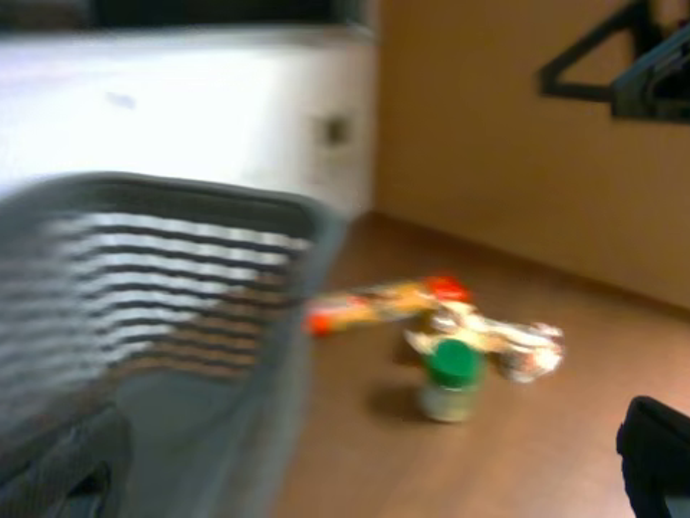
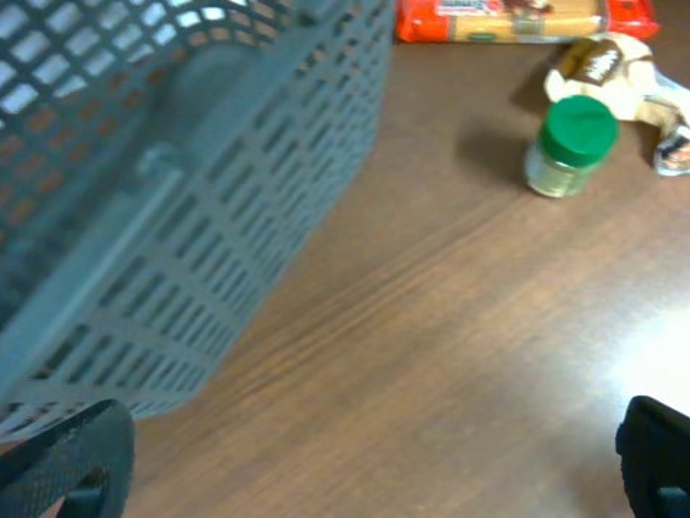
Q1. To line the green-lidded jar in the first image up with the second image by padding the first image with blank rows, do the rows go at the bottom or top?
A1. bottom

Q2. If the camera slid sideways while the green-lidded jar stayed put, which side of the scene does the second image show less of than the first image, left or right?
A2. right

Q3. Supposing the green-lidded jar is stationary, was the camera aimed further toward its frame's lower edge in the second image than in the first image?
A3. yes

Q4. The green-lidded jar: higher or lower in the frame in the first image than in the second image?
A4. lower

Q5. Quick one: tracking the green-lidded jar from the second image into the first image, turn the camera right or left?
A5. left

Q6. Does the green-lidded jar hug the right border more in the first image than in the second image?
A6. no

